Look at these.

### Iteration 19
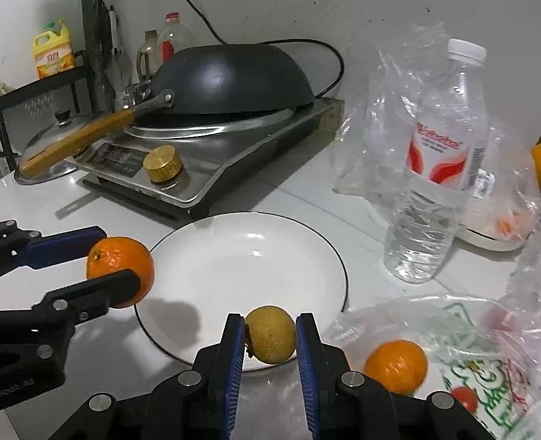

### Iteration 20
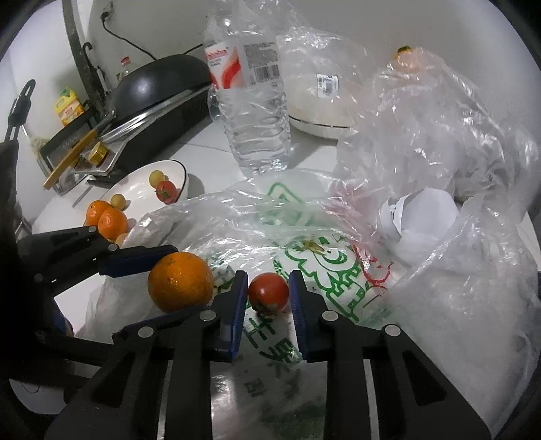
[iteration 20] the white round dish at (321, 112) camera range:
23.2 centimeters.
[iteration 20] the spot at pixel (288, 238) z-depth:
17.1 centimeters.
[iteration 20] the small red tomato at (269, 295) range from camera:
11.6 centimeters.
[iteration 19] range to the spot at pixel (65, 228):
34.9 centimeters.
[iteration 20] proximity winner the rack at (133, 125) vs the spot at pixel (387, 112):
The spot at pixel (387, 112).
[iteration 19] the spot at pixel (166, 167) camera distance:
27.9 centimeters.
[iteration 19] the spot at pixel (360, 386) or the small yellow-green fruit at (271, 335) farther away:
The small yellow-green fruit at (271, 335).
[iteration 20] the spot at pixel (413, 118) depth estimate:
9.4 centimeters.
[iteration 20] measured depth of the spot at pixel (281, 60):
21.9 centimeters.
